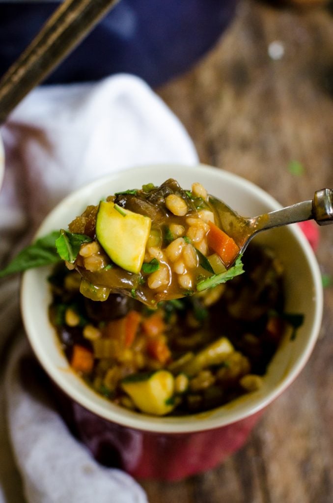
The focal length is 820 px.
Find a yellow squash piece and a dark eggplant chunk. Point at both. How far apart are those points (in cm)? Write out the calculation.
Yellow squash piece: at (123, 235), depth: about 28.8 cm
Dark eggplant chunk: at (140, 206), depth: about 29.8 cm
Offset in the image plane: about 1.2 cm
Depth offset = 29.8 - 28.8 = 1.0 cm
Distance = sqrt(offset in the image plane^2 + depth offset^2) = sqrt(1.2^2 + 1.0^2) = 1.6 cm
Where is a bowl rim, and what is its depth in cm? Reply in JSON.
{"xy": [189, 419], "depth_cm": 32.8}
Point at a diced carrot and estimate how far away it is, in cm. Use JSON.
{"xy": [222, 244], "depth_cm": 30.4}
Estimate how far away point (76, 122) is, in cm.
41.6
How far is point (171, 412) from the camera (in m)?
0.340
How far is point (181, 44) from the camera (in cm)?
44.3
